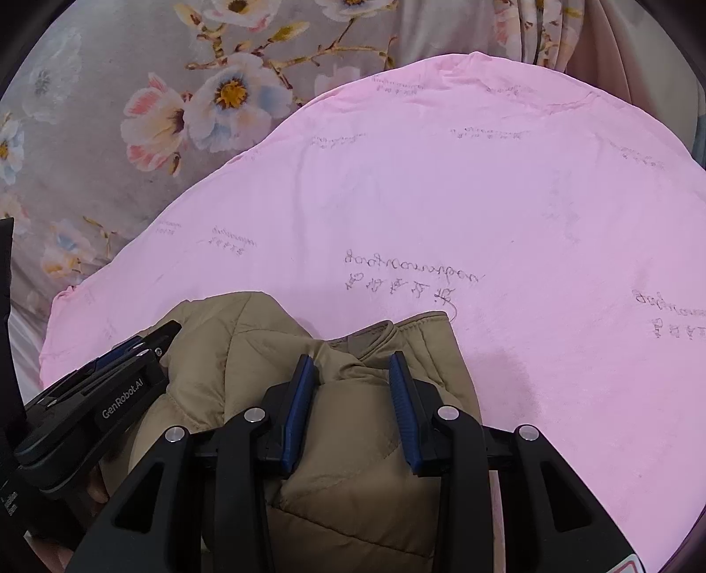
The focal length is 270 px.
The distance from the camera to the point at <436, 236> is 0.189 meters.
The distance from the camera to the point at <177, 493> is 0.041 meters.
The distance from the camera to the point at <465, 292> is 0.156 meters.
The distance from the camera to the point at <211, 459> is 0.060 meters.
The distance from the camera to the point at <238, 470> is 0.052 meters.
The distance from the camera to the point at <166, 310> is 0.283 meters.
